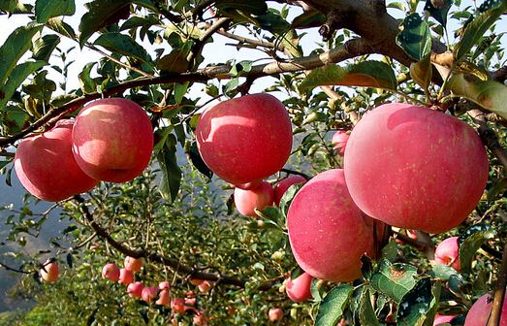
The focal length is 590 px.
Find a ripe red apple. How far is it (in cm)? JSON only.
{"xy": [415, 167], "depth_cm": 38.8}
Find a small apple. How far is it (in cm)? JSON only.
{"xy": [112, 140], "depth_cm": 54.6}
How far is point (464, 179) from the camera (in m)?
0.388
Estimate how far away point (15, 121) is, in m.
0.572
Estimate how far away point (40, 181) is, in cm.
59.6
